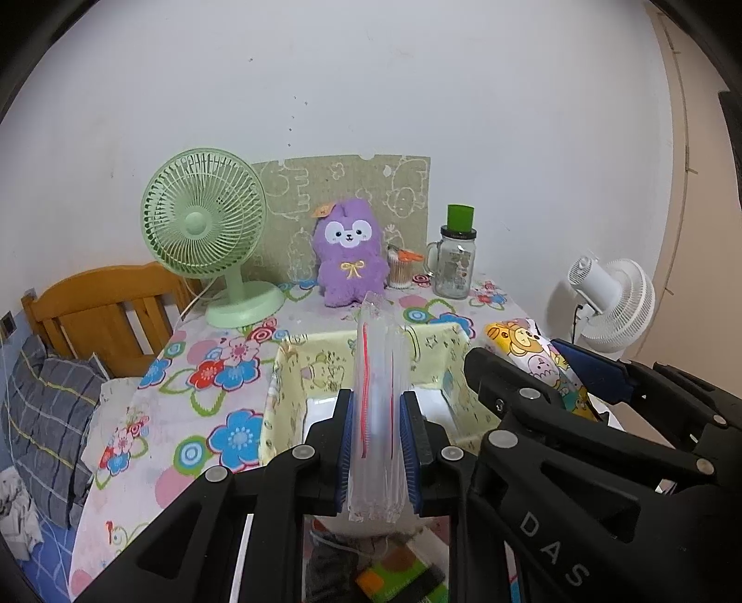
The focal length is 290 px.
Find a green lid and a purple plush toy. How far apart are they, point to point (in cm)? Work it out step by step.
Green lid: at (461, 218), depth ≈ 49.8 cm
Purple plush toy: at (348, 253), depth ≈ 52.4 cm
Offset in the image plane ≈ 22.3 cm
Depth offset = 52.4 - 49.8 = 2.6 cm
Distance = sqrt(offset in the image plane^2 + depth offset^2) = sqrt(22.3^2 + 2.6^2) = 22.5 cm
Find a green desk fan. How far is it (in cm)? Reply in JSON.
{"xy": [206, 236], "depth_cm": 36.0}
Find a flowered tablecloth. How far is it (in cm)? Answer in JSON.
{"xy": [222, 371], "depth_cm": 38.9}
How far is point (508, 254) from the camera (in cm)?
69.5
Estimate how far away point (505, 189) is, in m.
0.60
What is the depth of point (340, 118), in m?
0.48
